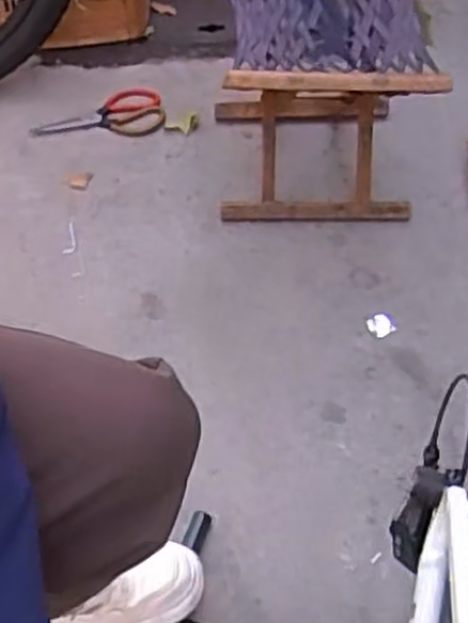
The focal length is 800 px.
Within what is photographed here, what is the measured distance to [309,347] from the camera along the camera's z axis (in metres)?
1.155

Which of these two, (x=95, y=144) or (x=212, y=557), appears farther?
(x=95, y=144)

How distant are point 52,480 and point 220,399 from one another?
1.884ft

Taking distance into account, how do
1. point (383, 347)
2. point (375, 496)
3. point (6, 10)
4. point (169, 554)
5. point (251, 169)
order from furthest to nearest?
point (6, 10) → point (251, 169) → point (383, 347) → point (375, 496) → point (169, 554)

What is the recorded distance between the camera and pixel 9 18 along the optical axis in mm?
1434

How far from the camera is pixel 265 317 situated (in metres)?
1.177

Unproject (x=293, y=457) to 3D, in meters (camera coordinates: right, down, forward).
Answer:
(0.079, 0.195, 1.072)

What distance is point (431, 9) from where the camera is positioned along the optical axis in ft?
4.845

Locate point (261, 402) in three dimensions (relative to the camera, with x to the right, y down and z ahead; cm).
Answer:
(3.7, 12.6, 110.5)

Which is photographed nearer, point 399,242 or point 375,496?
point 375,496

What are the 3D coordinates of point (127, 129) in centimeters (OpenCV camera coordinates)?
(-18.7, -31.9, 138.9)

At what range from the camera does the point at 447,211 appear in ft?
4.162

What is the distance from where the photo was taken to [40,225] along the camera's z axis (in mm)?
1273

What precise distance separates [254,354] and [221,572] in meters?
0.303

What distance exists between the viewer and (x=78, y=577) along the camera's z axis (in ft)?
1.896

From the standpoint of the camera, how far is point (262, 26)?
3.690 feet

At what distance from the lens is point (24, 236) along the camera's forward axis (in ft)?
4.126

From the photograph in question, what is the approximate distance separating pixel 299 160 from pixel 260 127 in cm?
11.8

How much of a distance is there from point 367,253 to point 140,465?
769 millimetres

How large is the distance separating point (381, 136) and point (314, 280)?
0.304 m

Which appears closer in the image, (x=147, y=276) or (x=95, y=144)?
(x=147, y=276)

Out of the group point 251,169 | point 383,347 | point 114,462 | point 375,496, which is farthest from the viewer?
point 251,169

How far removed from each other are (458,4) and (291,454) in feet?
3.061
